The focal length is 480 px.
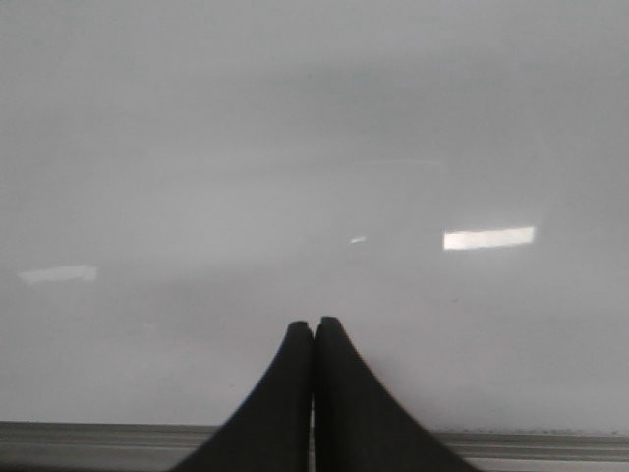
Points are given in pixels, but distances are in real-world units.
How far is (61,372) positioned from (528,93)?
0.22 m

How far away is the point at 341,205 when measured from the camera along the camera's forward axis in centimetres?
17.8

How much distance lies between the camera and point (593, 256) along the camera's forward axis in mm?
166

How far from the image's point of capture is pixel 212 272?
0.19 meters

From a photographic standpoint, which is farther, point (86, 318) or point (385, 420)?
point (86, 318)

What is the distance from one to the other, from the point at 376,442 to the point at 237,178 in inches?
5.16

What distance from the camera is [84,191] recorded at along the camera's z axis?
0.640ft

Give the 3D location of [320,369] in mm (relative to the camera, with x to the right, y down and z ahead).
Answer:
(0, 27, 91)

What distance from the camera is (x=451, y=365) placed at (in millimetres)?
180

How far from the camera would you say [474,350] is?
177 mm

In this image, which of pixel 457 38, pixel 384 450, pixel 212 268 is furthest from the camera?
pixel 212 268

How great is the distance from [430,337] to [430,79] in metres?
0.09

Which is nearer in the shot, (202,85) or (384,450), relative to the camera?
(384,450)

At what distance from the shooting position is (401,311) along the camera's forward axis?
18.0 cm

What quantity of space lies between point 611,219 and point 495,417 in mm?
82

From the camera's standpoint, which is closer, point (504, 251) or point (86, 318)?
point (504, 251)

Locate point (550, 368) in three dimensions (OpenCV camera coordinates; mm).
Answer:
(83, 51, 173)

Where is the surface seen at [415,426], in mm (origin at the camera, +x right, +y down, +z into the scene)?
(15, 30, 73)

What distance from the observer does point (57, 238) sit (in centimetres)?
20.0

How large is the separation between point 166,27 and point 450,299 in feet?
0.47

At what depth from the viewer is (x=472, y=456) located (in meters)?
0.18

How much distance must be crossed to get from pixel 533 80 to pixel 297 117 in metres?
0.08

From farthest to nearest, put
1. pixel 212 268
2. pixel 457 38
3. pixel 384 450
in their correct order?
pixel 212 268
pixel 457 38
pixel 384 450
